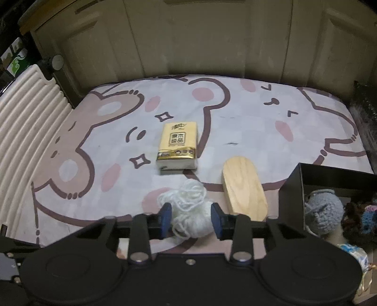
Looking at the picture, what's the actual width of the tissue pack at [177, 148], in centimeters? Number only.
5.5
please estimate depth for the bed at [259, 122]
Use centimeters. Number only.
29.5
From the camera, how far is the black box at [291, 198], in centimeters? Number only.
18.3
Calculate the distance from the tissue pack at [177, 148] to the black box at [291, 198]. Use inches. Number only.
6.5
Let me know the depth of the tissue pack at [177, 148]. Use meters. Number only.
0.250
